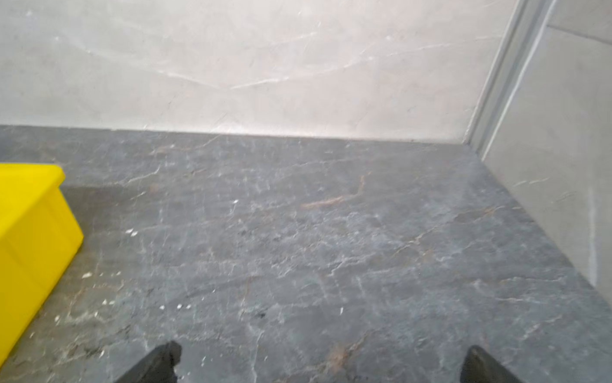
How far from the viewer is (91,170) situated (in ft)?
1.265

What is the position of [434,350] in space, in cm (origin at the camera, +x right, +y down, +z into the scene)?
(10.3, 11.9, 22.8)

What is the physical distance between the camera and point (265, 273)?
278 millimetres

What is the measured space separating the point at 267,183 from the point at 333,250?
0.430ft

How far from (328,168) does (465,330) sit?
251 mm

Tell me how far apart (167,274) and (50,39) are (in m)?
0.376

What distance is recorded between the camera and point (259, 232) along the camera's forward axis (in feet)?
1.041

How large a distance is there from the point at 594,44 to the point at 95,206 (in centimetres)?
60.5

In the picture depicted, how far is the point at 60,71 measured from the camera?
1.452 ft

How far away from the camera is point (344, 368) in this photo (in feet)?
0.709

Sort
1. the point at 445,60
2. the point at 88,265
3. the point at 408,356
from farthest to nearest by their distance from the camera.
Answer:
the point at 445,60, the point at 88,265, the point at 408,356

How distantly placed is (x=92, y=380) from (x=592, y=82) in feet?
1.850

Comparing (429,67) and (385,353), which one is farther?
(429,67)

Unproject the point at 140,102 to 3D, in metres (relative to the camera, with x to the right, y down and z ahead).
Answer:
(-0.257, -0.131, 0.471)

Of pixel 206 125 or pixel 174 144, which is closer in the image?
pixel 174 144

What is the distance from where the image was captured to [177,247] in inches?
11.72

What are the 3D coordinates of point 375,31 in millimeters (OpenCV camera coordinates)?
(102, -220, 422)

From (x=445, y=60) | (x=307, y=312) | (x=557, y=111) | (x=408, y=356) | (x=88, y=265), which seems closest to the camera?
(x=408, y=356)

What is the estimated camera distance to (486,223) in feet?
1.127

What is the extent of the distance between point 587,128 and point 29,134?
0.749m

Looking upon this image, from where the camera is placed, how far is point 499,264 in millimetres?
296

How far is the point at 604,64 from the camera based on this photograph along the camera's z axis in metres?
0.319

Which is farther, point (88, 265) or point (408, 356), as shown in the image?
point (88, 265)
